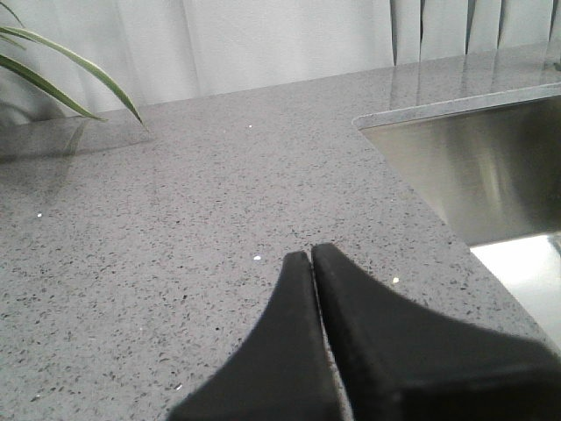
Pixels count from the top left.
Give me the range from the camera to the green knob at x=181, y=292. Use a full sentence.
I can't spot any green knob.
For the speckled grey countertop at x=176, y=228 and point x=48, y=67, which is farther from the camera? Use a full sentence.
Depth comparison of the speckled grey countertop at x=176, y=228 and point x=48, y=67: the farther is point x=48, y=67.
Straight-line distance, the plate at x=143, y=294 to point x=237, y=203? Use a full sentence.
This image doesn't seem to have a plate in it.
